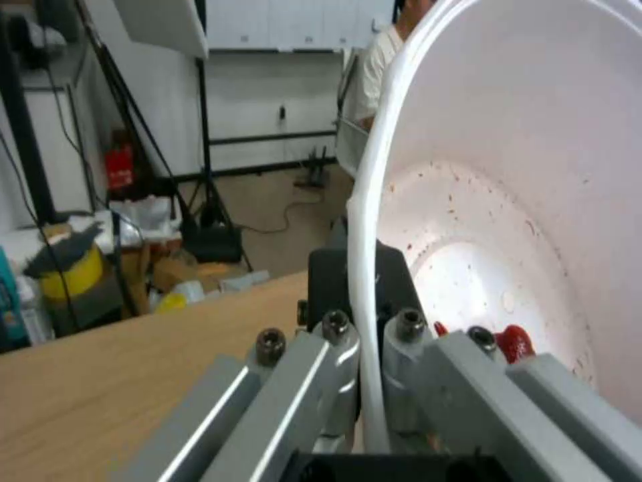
Q: For pixel (278,127) and pixel (471,96), how much farther from the camera is the first in meters? Format: JSON
A: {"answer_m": 2.63}
Q: the camera and pixel (173,261) more than 4 metres apart? Format: JSON
A: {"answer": false}
Q: does the camera sit more than 4 metres from pixel (271,223)
Format: JSON
A: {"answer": false}
